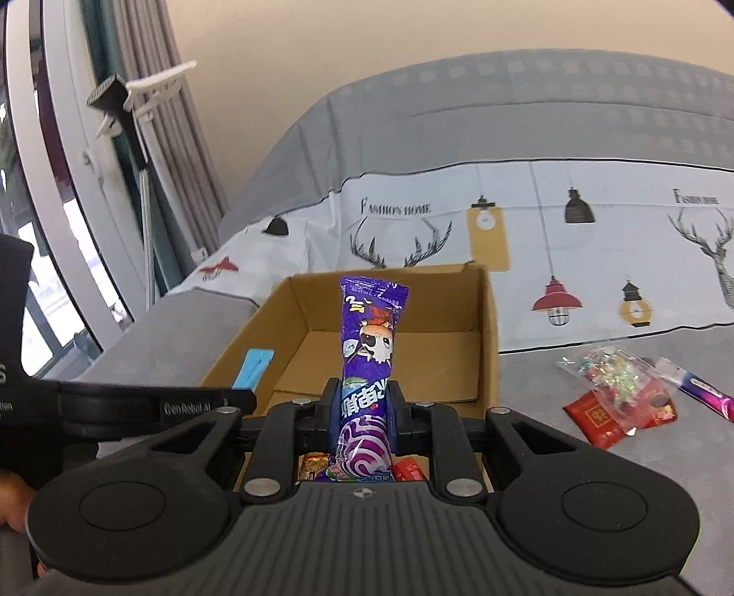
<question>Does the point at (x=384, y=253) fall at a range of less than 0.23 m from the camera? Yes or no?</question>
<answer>No</answer>
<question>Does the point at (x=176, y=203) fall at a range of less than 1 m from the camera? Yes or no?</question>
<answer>Yes</answer>
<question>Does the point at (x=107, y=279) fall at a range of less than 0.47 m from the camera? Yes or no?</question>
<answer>No</answer>
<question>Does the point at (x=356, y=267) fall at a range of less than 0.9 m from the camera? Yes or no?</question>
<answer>Yes</answer>
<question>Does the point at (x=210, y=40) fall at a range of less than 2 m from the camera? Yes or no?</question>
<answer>Yes</answer>
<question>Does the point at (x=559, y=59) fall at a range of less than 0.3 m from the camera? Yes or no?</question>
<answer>No</answer>
